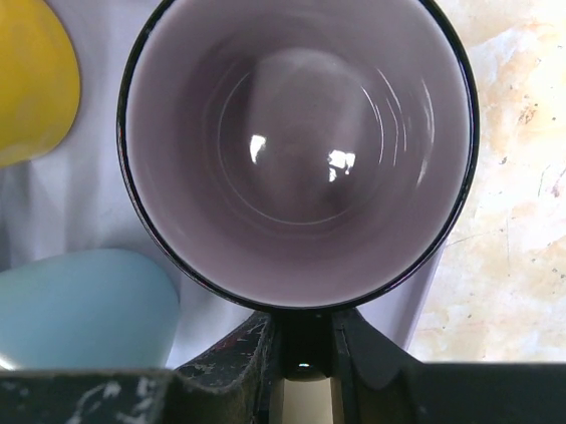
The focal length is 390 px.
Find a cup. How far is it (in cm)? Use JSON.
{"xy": [297, 135], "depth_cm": 14.4}
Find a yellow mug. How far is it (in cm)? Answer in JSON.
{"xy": [38, 65], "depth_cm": 14.9}
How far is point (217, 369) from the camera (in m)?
0.076
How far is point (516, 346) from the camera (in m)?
0.211
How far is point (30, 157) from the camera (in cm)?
17.7
